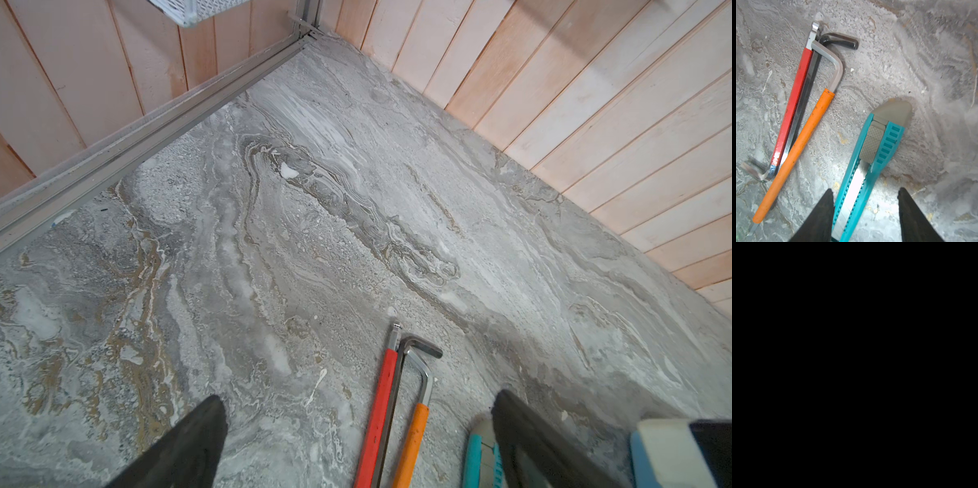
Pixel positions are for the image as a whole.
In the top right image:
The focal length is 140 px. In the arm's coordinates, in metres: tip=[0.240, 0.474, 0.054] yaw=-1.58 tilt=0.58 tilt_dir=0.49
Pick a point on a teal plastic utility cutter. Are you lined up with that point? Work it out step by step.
Teal plastic utility cutter: at (877, 144)
Spot straight below the gripper: (871, 182)
Offset right in the picture ≈ 0.006 m
Offset up in the picture ≈ 0.030 m
Picture right, in the arm's axes = (cos(yaw), sin(yaw)) = (cos(-1.58), sin(-1.58)) = (-0.009, -1.000)
Picture up, in the arm's axes = (-sin(yaw), cos(yaw)) = (1.000, -0.009)
Move = offset right · picture right + offset up · picture up = 0.006 · (-0.009, -1.000) + 0.030 · (1.000, -0.009) = (0.030, -0.006) m
Target = tip + move = (0.240, 0.474) + (0.030, -0.006) = (0.270, 0.468) m
Length of the move = √(0.030² + (-0.006)²) = 0.031 m
Lined up (within 0.02 m)? 0.031 ≥ 0.02, so no
